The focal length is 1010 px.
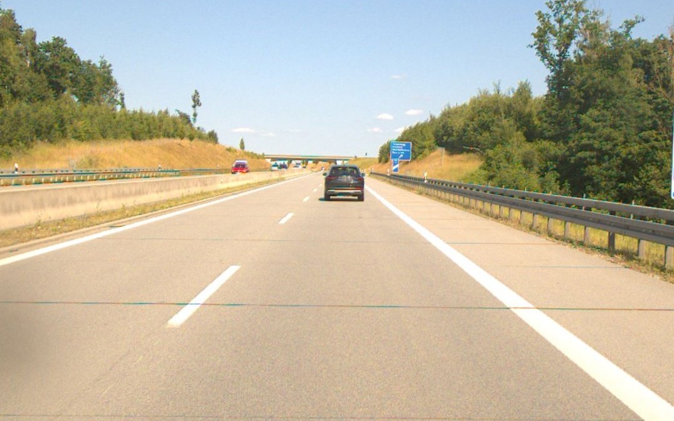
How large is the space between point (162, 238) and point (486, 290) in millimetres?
10098

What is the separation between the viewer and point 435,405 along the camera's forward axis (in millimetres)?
6593

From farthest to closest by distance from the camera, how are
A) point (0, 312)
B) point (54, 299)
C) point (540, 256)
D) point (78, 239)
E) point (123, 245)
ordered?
point (78, 239) > point (123, 245) > point (540, 256) > point (54, 299) > point (0, 312)

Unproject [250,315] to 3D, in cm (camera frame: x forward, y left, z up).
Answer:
(1049, 89, -103)

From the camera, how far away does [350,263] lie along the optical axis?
53.4ft

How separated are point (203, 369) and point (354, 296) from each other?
4528 mm

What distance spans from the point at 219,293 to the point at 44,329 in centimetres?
292

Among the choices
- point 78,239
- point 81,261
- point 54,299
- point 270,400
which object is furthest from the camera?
point 78,239

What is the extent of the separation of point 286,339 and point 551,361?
2.40 meters

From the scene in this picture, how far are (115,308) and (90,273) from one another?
11.7 feet

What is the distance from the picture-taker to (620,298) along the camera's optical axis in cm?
1216

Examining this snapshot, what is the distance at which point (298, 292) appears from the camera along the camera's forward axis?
40.7 feet

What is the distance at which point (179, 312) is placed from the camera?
35.2 ft

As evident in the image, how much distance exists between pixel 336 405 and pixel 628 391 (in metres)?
2.09

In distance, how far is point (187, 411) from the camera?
6.45 meters

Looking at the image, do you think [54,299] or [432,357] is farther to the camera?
[54,299]

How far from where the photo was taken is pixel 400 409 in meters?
6.55

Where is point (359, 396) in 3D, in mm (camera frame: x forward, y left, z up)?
(6900, -157, -1196)

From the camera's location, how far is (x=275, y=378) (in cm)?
744

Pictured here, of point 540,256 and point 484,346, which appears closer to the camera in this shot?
point 484,346

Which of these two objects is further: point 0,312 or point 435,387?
point 0,312

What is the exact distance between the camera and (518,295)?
12320 mm

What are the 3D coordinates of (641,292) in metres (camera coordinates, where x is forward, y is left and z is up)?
(12.69, -3.83, -0.99)
